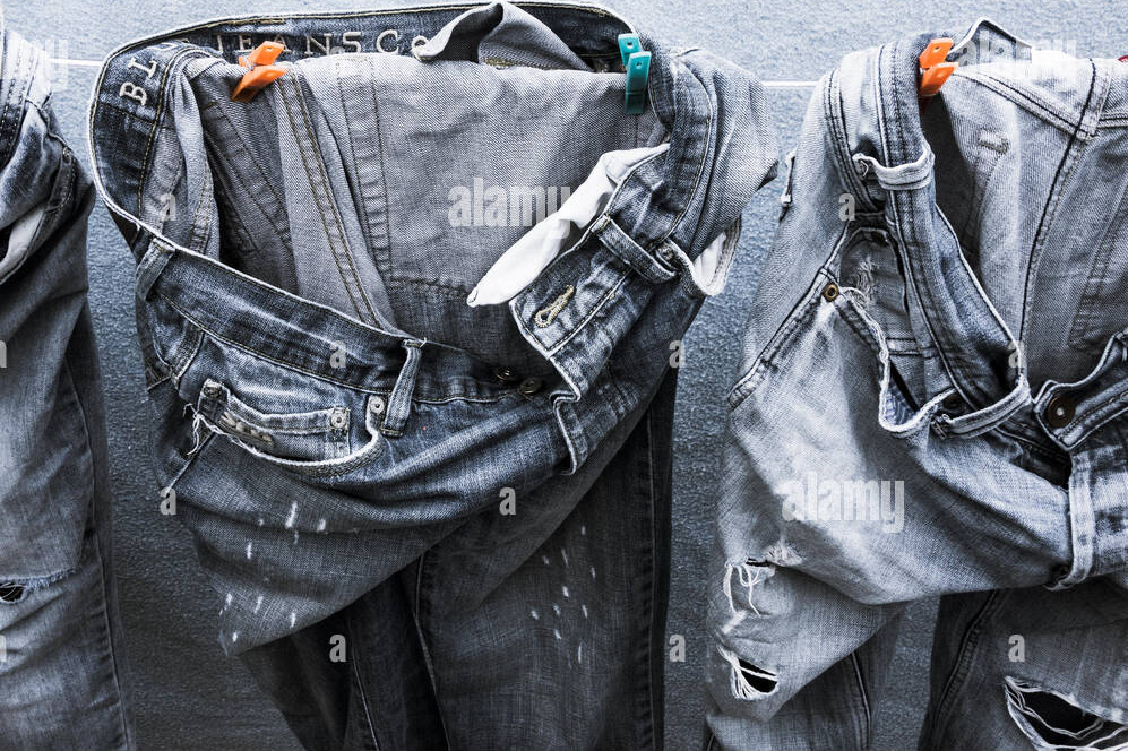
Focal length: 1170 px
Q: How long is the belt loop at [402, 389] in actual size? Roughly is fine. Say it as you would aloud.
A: six centimetres
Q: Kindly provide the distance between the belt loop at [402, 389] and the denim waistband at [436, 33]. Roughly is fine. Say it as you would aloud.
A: twenty-four centimetres
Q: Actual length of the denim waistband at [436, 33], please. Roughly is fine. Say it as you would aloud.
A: forty centimetres
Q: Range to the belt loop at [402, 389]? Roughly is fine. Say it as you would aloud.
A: seventy-three centimetres
